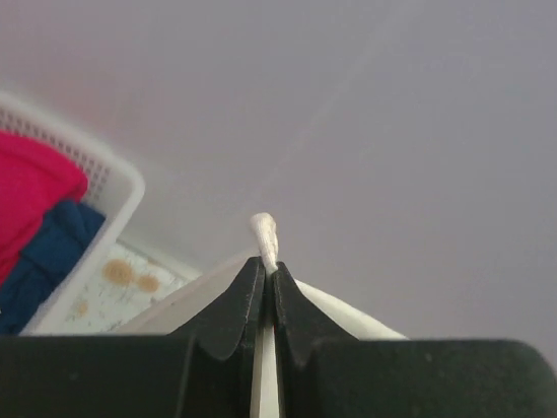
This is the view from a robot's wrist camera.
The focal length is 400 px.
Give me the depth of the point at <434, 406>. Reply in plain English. The estimated depth of the point at <434, 406> from the camera is 3.0 cm.
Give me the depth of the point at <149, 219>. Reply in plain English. The estimated depth of the point at <149, 219> from the camera is 55.3 cm.
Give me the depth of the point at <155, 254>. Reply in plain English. The estimated depth of the point at <155, 254> from the camera is 56.2 cm.
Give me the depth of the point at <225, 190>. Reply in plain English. The estimated depth of the point at <225, 190> from the camera is 49.0 cm.
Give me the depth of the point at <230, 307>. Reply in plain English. The estimated depth of the point at <230, 307> from the camera is 9.5 cm.
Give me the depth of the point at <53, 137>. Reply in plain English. The estimated depth of the point at <53, 137> from the camera is 47.6 cm.
